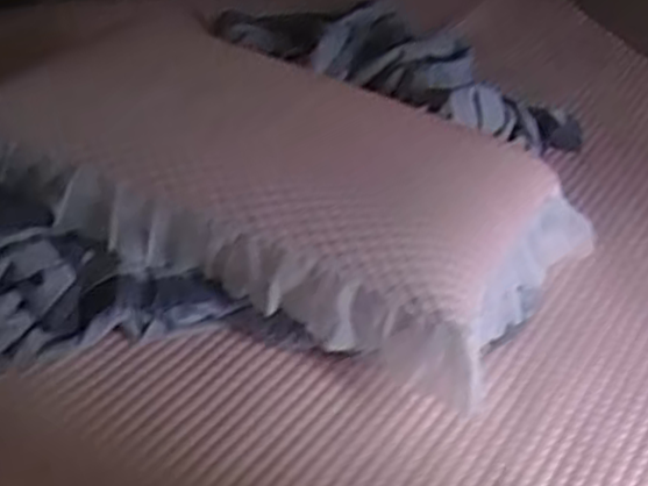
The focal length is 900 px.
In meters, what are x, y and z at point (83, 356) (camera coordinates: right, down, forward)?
(-0.266, 0.125, 0.986)

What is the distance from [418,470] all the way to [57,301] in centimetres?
43.4

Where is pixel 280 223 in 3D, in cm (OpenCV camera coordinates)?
(-4.7, -2.1, 99.2)

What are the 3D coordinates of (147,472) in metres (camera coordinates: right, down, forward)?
(-0.182, 0.236, 0.919)

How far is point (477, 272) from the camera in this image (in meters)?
0.992

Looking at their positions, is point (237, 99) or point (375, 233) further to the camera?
point (237, 99)

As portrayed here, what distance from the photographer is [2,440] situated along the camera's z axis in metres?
0.910

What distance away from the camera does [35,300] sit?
0.992 m

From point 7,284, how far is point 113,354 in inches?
5.59

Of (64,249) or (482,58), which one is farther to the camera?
(482,58)

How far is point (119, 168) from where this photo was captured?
1057 mm

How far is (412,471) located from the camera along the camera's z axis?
3.055 feet

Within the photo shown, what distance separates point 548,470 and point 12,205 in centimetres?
68.0

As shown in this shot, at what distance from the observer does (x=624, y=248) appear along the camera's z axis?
1.228 meters

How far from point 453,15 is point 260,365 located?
927mm

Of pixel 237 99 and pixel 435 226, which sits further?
pixel 237 99

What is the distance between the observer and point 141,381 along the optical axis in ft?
3.249

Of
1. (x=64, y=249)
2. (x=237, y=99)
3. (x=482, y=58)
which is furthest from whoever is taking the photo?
(x=482, y=58)

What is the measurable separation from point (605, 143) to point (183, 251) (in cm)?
69.3

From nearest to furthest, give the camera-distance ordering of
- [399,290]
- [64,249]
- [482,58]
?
[399,290]
[64,249]
[482,58]

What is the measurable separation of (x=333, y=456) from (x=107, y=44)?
0.673 meters

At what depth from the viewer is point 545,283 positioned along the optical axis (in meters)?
1.138

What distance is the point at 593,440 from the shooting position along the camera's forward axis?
982 mm
